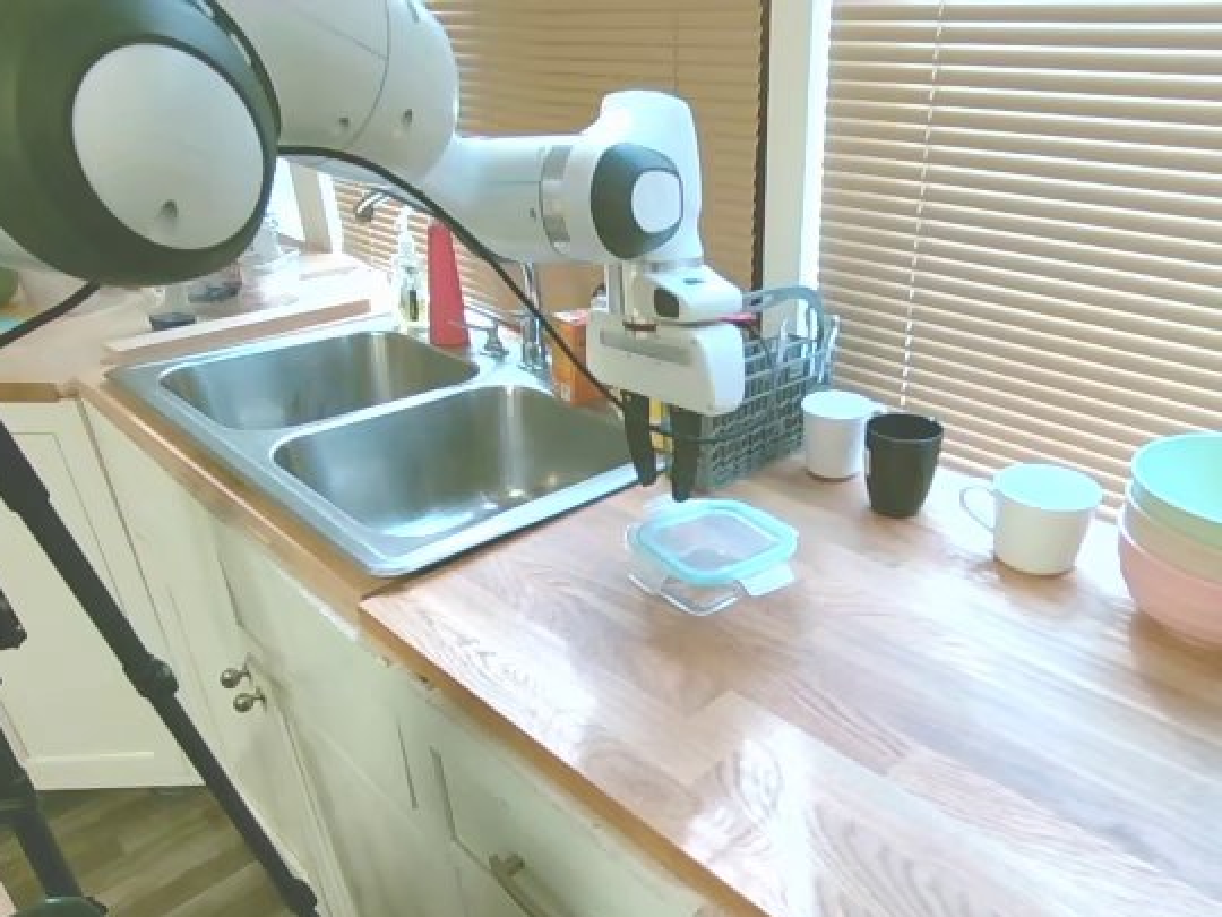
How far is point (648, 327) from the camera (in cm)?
78.0
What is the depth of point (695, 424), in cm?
82.1
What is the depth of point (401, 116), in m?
0.454
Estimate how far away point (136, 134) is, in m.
0.299
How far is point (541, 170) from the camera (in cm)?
65.6
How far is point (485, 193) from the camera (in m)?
0.678
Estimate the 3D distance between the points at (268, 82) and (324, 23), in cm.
5.6
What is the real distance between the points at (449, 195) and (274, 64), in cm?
26.2
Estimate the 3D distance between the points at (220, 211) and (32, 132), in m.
0.059
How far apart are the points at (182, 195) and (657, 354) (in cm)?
49.9
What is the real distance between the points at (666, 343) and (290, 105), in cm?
40.0
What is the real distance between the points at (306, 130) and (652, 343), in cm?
39.2
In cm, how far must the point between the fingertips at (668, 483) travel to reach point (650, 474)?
2.3
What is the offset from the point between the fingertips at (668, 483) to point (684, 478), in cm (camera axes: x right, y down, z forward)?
1.7, -0.2, -2.8
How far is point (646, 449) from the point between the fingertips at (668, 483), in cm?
4.0
